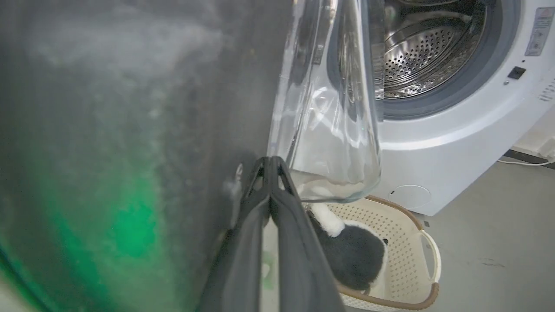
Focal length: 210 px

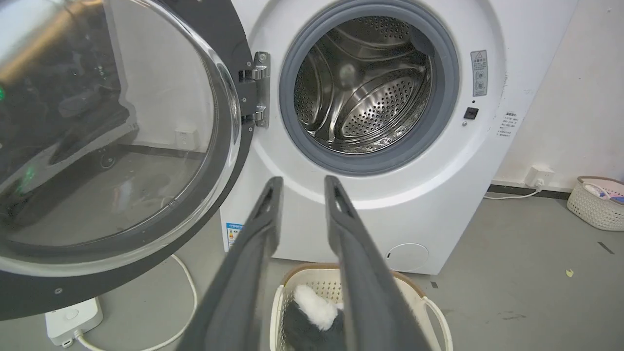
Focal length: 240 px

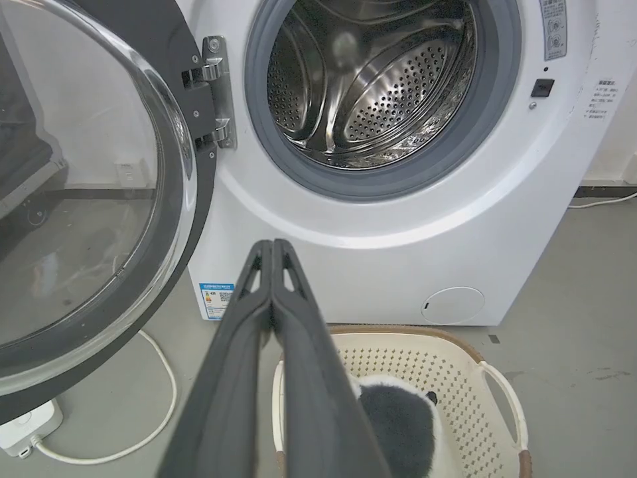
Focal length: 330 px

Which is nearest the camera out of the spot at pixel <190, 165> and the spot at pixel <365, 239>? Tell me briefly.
The spot at pixel <190, 165> is closest.
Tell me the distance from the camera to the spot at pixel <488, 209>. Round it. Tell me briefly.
I'd say 51 cm.
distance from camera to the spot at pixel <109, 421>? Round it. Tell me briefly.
About 52 cm.
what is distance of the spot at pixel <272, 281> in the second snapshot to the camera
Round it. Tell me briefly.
Depth: 62 cm.
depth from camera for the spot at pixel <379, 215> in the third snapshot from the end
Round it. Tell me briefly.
It's roughly 55 cm from the lens.
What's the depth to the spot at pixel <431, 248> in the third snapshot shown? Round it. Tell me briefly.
Depth: 55 cm.
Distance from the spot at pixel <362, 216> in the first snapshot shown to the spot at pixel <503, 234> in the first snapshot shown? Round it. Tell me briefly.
I'd say 55 cm.
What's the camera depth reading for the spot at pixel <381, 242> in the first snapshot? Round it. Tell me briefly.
Depth: 47 cm.
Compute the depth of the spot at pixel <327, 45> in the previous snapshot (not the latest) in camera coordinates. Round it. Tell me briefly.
72 cm or so.
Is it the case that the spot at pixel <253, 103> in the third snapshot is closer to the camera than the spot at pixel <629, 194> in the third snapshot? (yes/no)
Yes
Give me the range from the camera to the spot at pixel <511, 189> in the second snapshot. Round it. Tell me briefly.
Somewhere near 111 cm.
